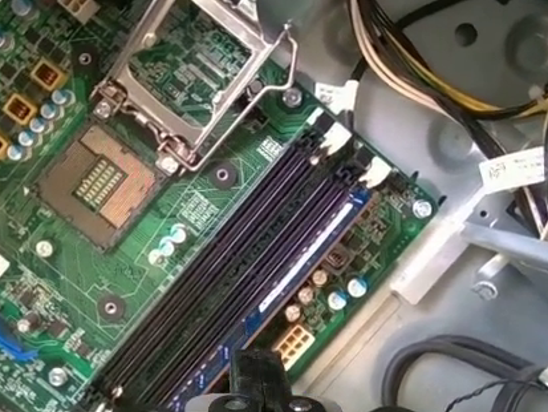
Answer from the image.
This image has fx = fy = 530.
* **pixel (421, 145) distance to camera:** 23.9 cm.
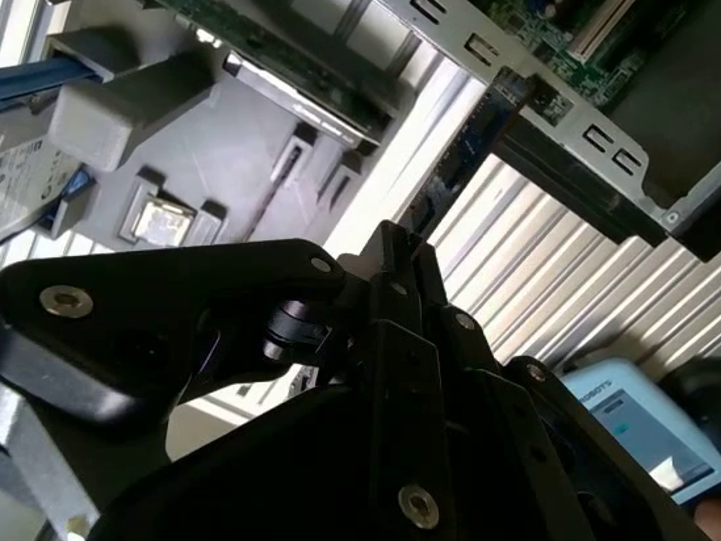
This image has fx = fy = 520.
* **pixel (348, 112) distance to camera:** 27.9 cm.
